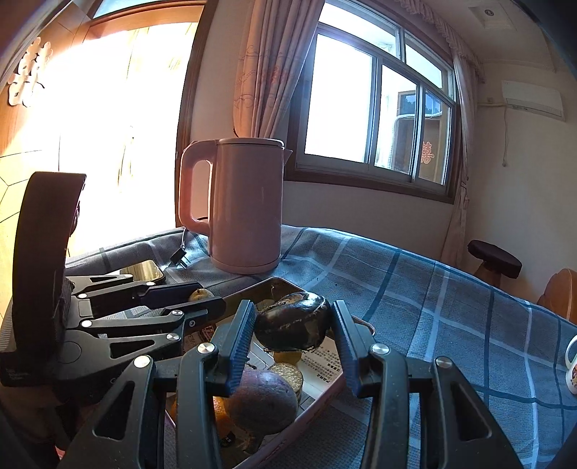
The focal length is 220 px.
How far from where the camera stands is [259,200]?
1.158ft

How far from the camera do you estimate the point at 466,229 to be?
184.5 cm

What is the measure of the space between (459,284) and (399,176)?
1.447 meters

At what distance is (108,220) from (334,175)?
128.4 centimetres

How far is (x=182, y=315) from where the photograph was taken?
0.122m

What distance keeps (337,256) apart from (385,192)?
3.991ft

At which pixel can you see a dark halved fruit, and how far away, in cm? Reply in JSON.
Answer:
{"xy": [292, 327], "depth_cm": 9.8}

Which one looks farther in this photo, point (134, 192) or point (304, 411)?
point (134, 192)

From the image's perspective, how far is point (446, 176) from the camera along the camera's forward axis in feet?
5.624

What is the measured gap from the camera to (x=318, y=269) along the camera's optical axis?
0.390 m

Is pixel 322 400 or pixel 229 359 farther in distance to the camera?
pixel 322 400

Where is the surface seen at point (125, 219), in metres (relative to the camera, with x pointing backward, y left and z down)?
(-0.896, 0.847, -0.146)

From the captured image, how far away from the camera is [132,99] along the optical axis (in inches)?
26.76

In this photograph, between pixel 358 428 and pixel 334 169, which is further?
pixel 334 169

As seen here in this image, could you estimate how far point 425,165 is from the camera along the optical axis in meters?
1.647

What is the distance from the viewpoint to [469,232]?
5.951 feet

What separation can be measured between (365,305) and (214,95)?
3.450 feet

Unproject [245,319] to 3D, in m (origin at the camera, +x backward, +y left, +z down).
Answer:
(-0.100, 0.022, 0.034)
